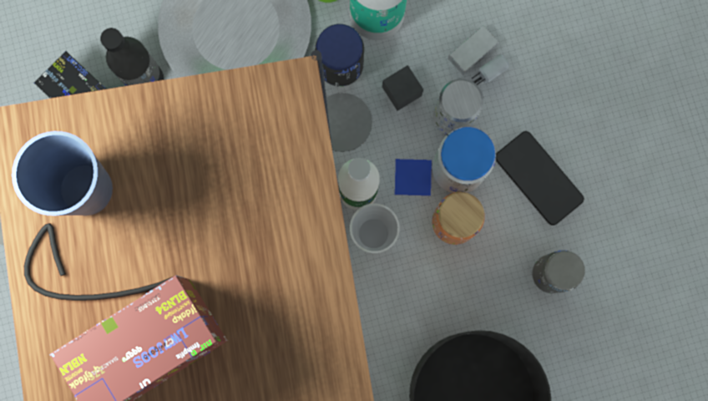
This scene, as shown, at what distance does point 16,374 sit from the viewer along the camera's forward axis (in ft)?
5.09

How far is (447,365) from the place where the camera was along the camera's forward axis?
61.05 inches

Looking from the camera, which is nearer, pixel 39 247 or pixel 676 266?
pixel 39 247

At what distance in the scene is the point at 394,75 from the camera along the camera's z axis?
1.56 m

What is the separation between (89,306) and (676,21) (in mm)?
1104

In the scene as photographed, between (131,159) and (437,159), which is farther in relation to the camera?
(437,159)

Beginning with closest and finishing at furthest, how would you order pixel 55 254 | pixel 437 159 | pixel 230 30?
pixel 55 254 < pixel 437 159 < pixel 230 30

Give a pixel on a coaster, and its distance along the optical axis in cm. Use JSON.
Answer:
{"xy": [348, 121], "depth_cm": 159.9}

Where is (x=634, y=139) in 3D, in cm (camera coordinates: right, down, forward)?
(44.7, -9.6, 160.0)

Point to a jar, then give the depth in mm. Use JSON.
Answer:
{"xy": [341, 54], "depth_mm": 1504}

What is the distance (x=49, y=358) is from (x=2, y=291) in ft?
2.29

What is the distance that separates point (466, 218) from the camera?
1.48 metres

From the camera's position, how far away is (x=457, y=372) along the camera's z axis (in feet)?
5.08

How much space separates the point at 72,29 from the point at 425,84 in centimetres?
57.6

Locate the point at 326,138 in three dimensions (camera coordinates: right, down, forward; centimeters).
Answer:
(-2.6, -5.9, 94.9)

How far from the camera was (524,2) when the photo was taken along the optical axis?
162.8cm

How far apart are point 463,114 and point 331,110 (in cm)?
23.1

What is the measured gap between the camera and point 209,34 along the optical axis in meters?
1.62

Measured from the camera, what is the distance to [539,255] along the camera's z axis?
62.06 inches
